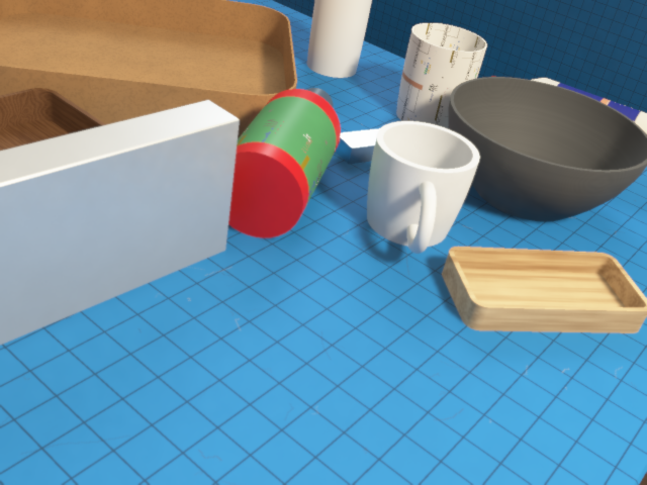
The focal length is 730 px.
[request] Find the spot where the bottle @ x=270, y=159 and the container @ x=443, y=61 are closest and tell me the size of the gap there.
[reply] About 9.7 centimeters
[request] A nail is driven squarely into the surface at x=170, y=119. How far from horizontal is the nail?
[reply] About 90°
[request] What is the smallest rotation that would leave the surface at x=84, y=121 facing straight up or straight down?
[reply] About 89°
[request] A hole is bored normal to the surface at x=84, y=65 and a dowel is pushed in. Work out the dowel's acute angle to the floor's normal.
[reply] About 0°
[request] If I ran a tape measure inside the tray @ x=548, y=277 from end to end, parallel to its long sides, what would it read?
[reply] About 12.0 centimeters
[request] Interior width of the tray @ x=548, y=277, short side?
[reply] About 5.7 centimeters
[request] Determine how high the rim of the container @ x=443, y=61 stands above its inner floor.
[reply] About 8.0 centimeters
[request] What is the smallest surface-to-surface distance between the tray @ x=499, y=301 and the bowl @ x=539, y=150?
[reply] About 4.1 centimeters
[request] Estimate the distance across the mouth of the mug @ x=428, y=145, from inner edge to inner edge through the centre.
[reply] About 6.4 centimeters
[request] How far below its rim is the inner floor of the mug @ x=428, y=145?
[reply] About 6.2 centimeters
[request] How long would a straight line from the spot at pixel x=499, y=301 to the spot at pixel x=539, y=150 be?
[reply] About 22.2 centimeters
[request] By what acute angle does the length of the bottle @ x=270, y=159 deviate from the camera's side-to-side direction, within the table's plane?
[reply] About 76°
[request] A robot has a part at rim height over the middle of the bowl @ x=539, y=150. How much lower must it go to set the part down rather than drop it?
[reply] About 6.1 centimeters
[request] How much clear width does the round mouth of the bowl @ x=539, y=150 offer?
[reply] About 15.6 centimeters
